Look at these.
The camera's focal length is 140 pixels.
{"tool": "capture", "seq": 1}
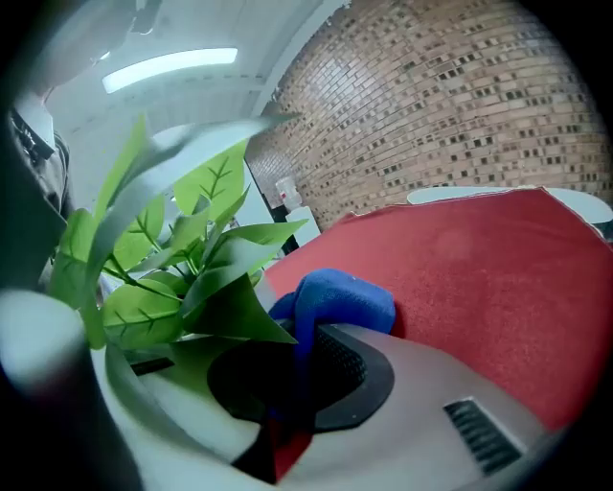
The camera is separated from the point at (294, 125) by 184 cm.
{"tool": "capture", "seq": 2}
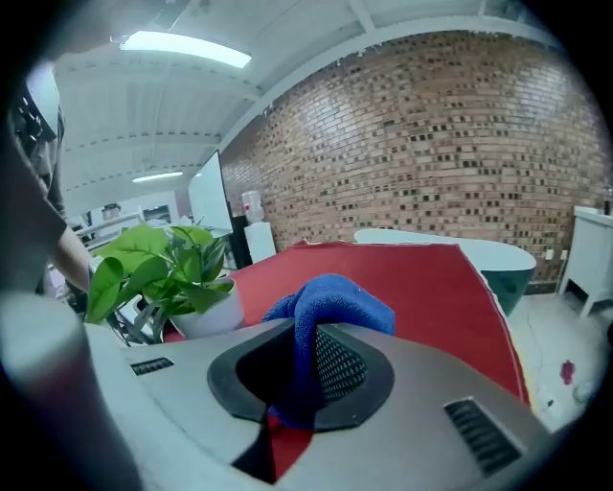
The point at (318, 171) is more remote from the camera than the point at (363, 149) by 42 cm.
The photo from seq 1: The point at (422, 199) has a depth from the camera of 82 cm.
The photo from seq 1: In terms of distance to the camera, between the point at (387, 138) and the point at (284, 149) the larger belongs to the point at (284, 149).
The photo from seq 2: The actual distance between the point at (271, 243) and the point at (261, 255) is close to 28 cm.
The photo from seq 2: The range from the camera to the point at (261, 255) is 251 cm.
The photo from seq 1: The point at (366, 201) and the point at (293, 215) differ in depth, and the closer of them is the point at (366, 201).
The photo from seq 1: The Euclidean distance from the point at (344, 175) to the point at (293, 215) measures 104 cm.
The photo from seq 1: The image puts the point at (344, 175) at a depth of 174 cm.
